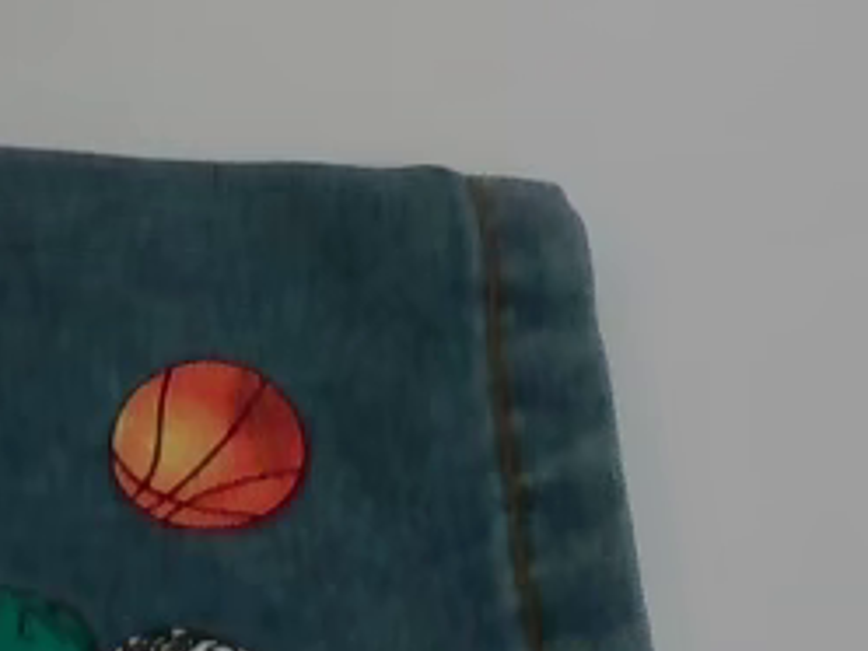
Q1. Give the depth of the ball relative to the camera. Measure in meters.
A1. 0.292

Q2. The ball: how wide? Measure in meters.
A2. 0.027

